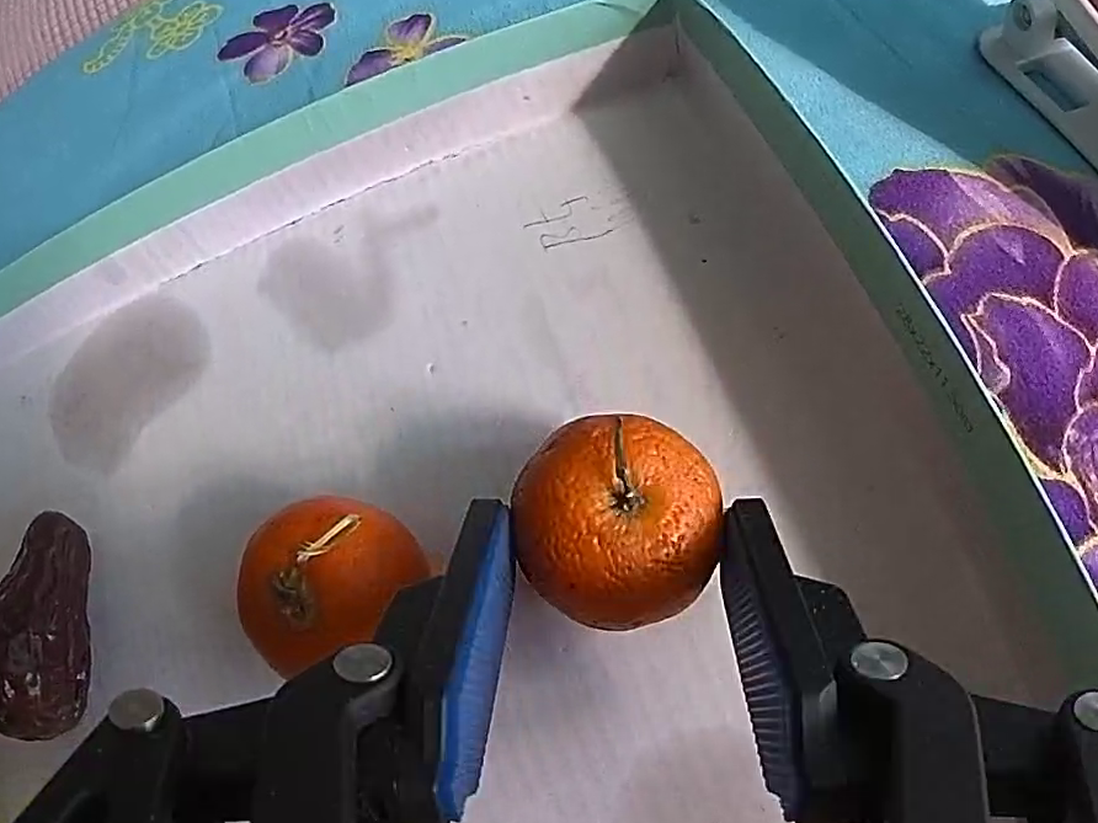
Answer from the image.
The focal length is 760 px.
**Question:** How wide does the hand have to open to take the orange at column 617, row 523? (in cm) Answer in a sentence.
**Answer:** From the image, the width of the orange at column 617, row 523 is estimated at 3.2 centimetres.

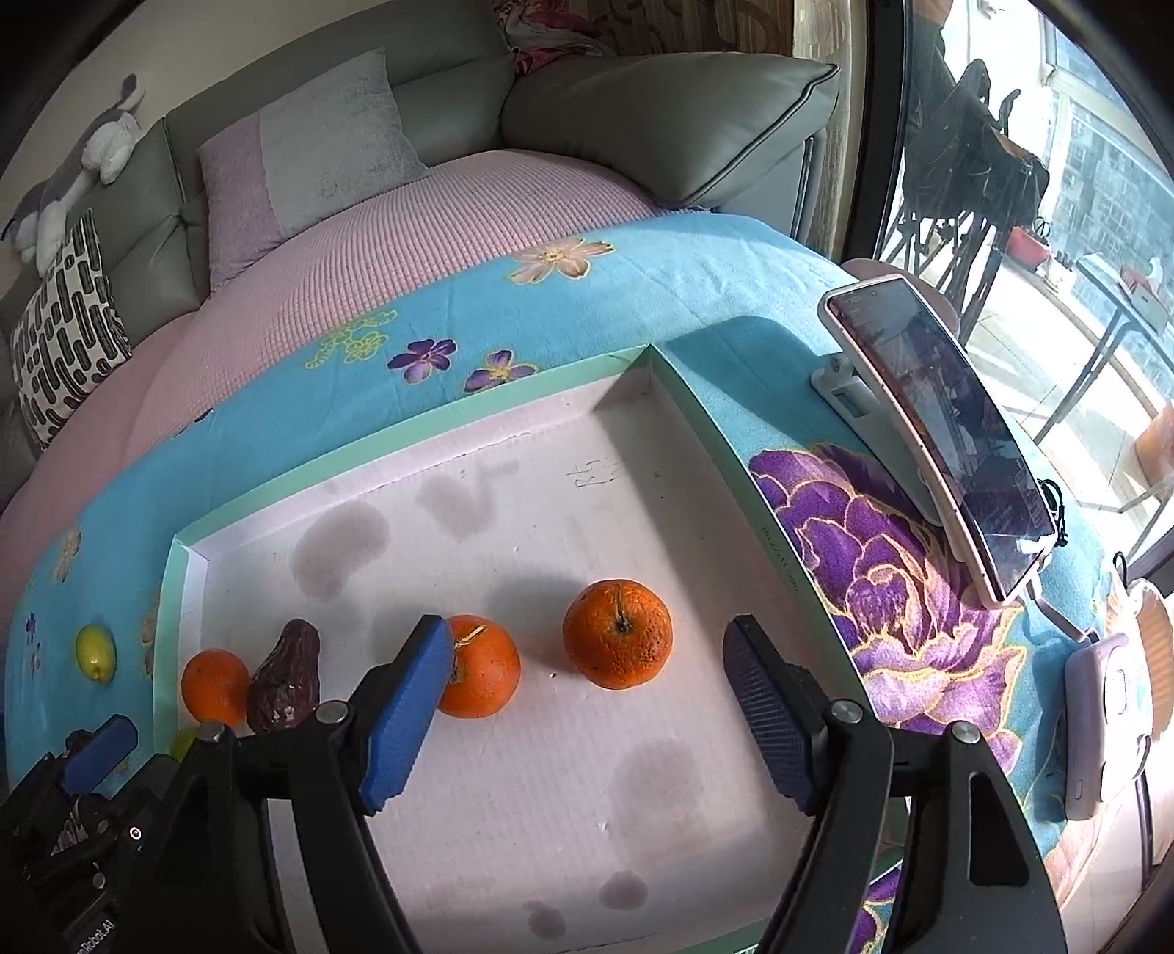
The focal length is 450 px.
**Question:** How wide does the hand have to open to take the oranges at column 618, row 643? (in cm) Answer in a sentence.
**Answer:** From the image, the width of the oranges at column 618, row 643 is estimated at 3.5 centimetres.

